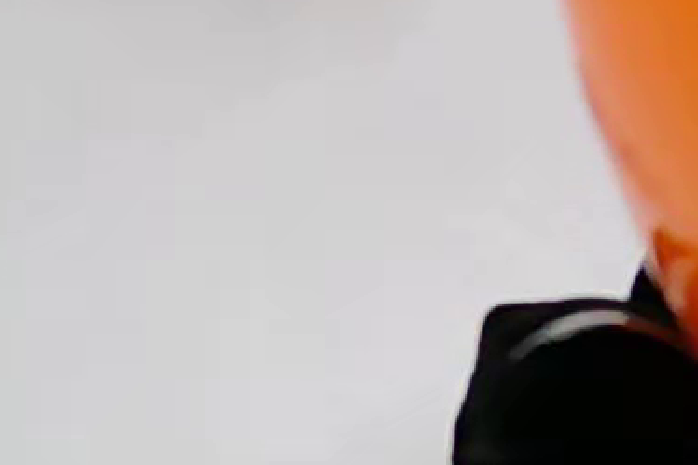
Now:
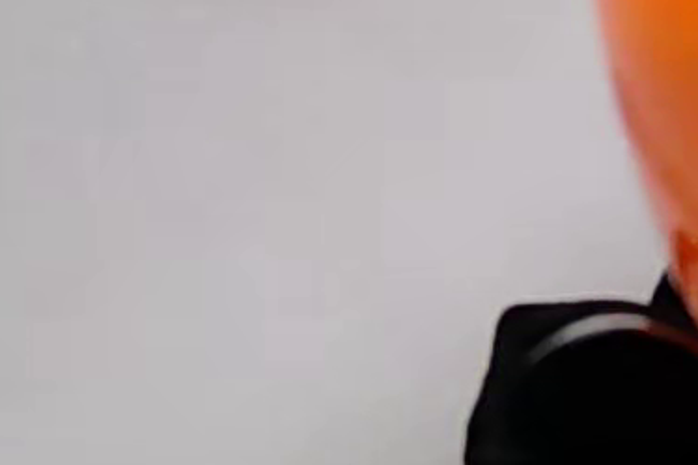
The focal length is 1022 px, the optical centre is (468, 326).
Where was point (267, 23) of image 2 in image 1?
[136, 158]
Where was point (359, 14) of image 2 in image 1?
[243, 167]
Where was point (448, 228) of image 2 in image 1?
[297, 419]
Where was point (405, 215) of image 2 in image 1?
[251, 397]
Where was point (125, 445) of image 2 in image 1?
out of view
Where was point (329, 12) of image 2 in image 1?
[209, 159]
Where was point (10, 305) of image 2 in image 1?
out of view
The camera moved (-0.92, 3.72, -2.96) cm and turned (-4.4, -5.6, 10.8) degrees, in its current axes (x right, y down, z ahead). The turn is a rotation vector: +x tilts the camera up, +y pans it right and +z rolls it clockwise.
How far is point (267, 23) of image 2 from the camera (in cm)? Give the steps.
In image 1: (136, 158)
Lens distortion: small
With the camera's turn undone = (136, 158) rotated by (4.4, 5.6, -10.8) degrees = (207, 138)
Parallax in y = 138 - 23 = 115 px
Pixels from centre = 138 - 326 = -188 px
Depth = (focal length · move down - pixels from centre · move ahead) / parallax = (1022 · 3.72 - (-188) · (-2.96)) / 115 = (3801.84 - 556.48) / 115 = 3245.36 / 115 = 28.2 cm
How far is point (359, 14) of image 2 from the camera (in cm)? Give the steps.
In image 1: (243, 167)
Lens distortion: small
With the camera's turn undone = (243, 167) rotated by (4.4, 5.6, -10.8) degrees = (310, 125)
Parallax in y = 125 - 14 = 111 px
Pixels from centre = 125 - 326 = -201 px
Depth = (focal length · move down - pixels from centre · move ahead) / parallax = (1022 · 3.72 - (-201) · (-2.96)) / 111 = (3801.84 - 594.96) / 111 = 3206.88 / 111 = 28.9 cm
